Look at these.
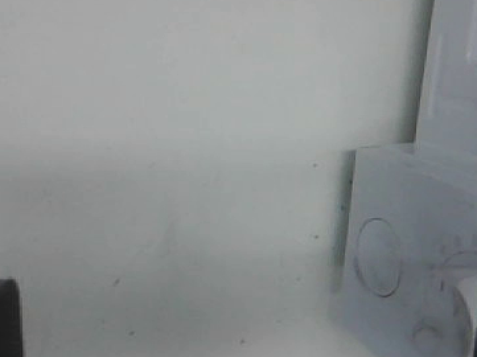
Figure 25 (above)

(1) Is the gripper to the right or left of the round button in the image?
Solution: left
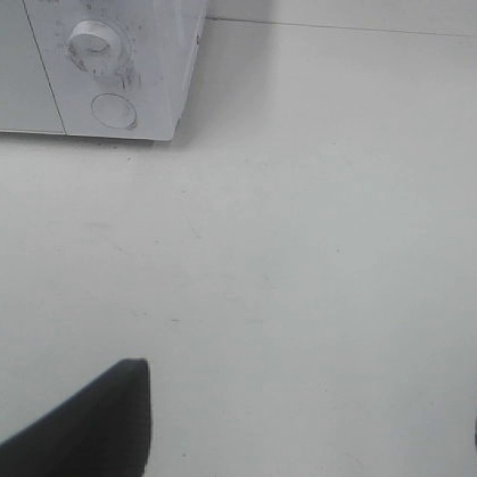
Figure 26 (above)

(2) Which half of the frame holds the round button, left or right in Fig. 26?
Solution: left
